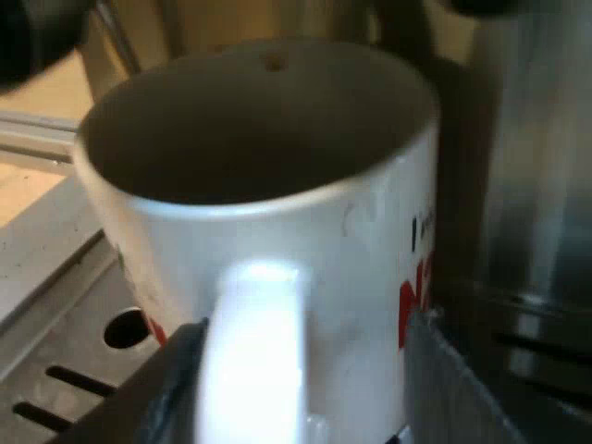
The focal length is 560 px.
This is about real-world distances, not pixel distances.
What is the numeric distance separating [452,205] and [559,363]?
6.1 cm

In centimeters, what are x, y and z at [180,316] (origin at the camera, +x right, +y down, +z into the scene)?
(-2.9, 2.0, 13.2)

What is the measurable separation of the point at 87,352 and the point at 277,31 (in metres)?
0.133

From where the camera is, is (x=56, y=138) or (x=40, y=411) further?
(x=56, y=138)

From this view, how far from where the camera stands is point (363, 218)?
11.7cm

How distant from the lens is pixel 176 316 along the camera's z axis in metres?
0.133

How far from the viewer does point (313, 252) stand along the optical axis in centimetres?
11.5

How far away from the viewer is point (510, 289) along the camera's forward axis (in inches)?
8.27

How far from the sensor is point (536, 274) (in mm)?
202

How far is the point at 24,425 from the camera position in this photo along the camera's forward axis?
18.8 centimetres

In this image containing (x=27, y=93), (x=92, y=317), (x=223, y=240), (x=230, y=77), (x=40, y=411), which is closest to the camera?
(x=223, y=240)

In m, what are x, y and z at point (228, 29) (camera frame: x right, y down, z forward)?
(-0.025, -0.067, 0.186)

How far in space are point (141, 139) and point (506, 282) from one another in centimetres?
13.8

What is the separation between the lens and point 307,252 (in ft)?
0.376

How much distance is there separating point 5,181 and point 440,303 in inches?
13.79

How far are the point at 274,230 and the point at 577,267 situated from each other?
0.427 feet

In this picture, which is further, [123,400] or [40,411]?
[40,411]

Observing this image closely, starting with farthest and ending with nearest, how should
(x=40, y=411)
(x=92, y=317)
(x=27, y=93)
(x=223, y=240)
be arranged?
(x=27, y=93), (x=92, y=317), (x=40, y=411), (x=223, y=240)

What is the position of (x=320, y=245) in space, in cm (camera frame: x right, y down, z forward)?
(0.3, 0.3, 11.5)

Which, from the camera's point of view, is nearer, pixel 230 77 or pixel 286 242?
pixel 286 242

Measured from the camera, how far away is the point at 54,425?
18.7 cm

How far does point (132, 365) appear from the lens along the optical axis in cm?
20.2

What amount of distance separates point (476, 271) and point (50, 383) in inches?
6.25
